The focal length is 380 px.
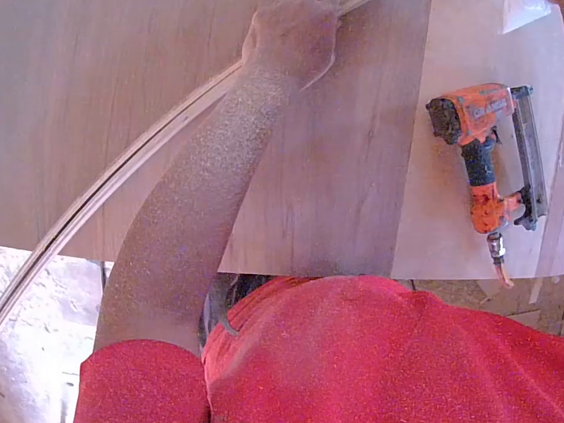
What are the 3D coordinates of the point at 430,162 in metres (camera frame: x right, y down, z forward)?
(0.191, -0.065, 0.457)

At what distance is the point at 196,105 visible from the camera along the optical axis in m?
0.377

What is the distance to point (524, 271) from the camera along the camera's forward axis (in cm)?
51.2

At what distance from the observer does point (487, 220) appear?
0.439 meters

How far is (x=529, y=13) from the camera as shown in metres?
0.345

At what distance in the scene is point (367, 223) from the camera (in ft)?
1.534

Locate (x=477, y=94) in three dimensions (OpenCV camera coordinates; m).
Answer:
(0.227, -0.143, 0.387)

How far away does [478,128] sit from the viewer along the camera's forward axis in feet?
1.291

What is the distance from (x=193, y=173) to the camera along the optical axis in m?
0.283

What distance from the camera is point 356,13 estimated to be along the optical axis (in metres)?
0.408

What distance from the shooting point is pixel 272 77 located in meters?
0.327

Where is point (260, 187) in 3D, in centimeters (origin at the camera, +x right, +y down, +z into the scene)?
(-2.6, -2.9, 44.8)
